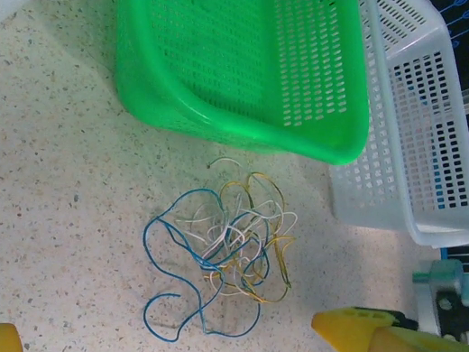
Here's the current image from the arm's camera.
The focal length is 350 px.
Input: Suppose the planner mirrors the frame horizontally. Which side, right or left, holds the white basket at pixel [396, 193]?
Output: left
Input: The white basket at pixel [396, 193] would linger in the frame longest under a pan in which direction, left or right?
Output: right
